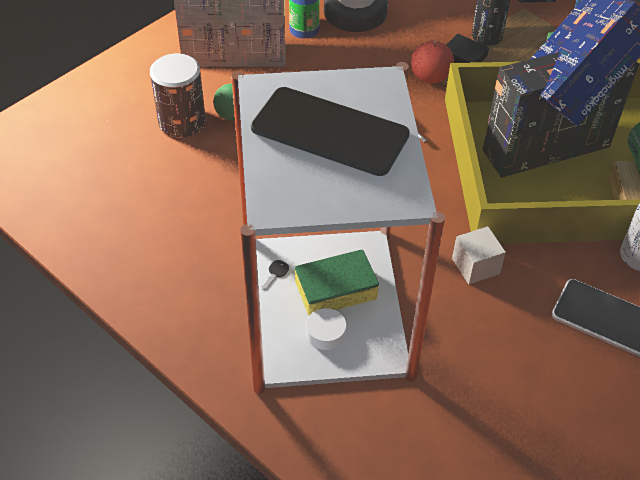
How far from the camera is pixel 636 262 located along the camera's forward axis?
1270mm

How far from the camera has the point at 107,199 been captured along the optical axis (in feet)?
4.45

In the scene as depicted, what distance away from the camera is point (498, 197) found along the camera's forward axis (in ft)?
4.48

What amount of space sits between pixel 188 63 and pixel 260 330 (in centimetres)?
50.5

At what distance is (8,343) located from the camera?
224.0 centimetres

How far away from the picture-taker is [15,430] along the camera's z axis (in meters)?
2.10

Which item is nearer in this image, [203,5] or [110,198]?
[110,198]

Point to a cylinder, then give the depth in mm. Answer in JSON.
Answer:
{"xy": [326, 329], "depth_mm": 1182}

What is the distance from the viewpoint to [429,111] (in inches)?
58.44

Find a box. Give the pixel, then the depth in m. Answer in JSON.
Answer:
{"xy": [467, 50], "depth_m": 1.547}

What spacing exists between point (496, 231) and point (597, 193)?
0.19 metres

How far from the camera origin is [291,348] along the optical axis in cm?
118.8

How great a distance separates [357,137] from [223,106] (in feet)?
1.57

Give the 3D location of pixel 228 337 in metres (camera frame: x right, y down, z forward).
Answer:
(-0.118, 0.126, 1.209)

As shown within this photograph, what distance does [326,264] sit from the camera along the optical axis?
1.23 m

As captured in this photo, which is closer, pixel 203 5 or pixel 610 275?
pixel 610 275

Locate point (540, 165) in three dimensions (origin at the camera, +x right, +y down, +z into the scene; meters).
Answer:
(0.331, -0.112, 1.403)

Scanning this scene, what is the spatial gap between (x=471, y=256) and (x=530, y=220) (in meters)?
0.11
